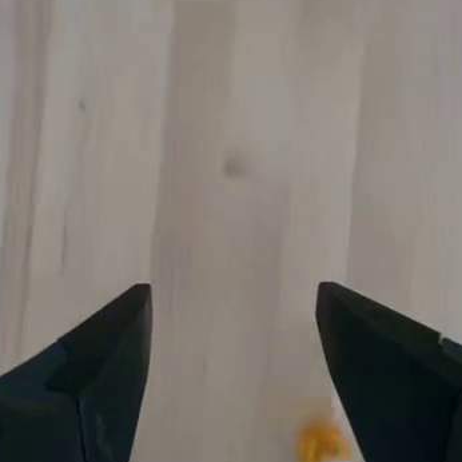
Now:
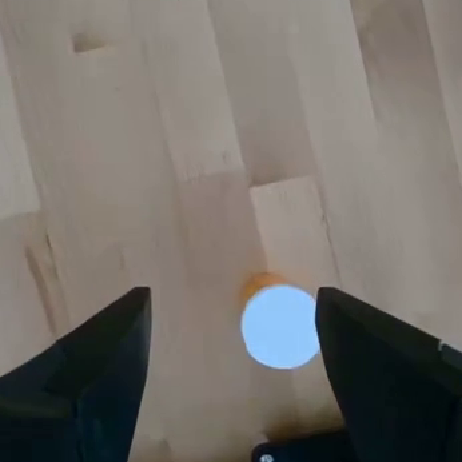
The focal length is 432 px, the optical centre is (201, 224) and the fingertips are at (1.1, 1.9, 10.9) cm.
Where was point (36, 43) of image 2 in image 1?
[191, 154]
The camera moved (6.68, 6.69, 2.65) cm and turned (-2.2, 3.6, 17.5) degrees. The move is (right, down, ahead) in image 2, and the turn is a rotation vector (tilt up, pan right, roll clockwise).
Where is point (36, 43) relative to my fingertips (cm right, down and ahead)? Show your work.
Same point in image 1: (191, 154)
Lens distortion: small
With the camera's turn undone = (191, 154) rotated by (2.2, -3.6, -17.5) degrees = (141, 147)
Parallax in x = 141 - 36 = 105 px
Pixels from centre = 141 - 201 = -60 px
Depth = (focal length * move right - pixels from centre * move ahead) / parallax = (432 * 6.68 - (-60) * 2.65) / 105 = (2885.76 - (-159)) / 105 = 3044.76 / 105 = 29.0 cm
Right of the camera ~ -11.2 cm
Down from the camera ~ -12.3 cm
From the fingertips = (right, down, depth) - fingertips = (-11.2, -12.3, 29.0) - (1.1, 1.9, 10.9) = (-12.3, -14.2, 18.1) cm
Between the fingers? no
